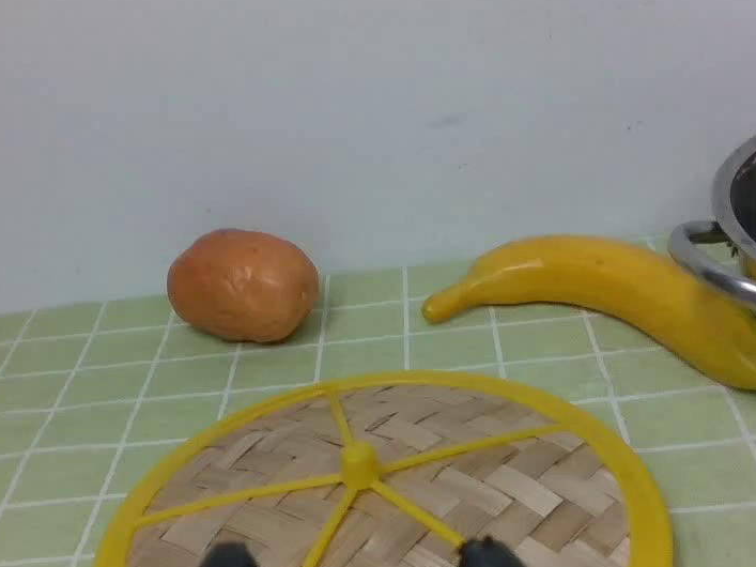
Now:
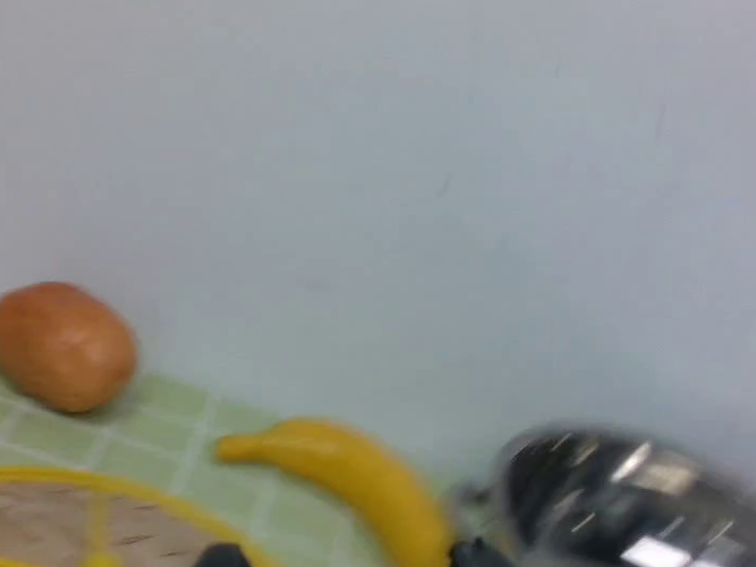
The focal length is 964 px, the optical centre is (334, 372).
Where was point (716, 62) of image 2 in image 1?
out of view
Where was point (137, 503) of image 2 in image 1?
[372, 392]
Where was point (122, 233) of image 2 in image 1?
[249, 157]
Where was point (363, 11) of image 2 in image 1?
out of view
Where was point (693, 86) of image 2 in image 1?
out of view
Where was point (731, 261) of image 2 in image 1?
out of view
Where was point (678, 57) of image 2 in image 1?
out of view
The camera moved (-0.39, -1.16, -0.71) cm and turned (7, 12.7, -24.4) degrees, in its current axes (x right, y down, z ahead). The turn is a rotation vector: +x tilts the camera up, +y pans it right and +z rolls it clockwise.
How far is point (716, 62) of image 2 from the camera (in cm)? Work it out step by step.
Same point in image 1: out of view, so can't triangulate
Estimated depth ≈ 47.6 cm
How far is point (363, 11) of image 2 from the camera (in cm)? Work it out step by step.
Same point in image 1: out of view, so can't triangulate
Estimated depth ≈ 46.3 cm
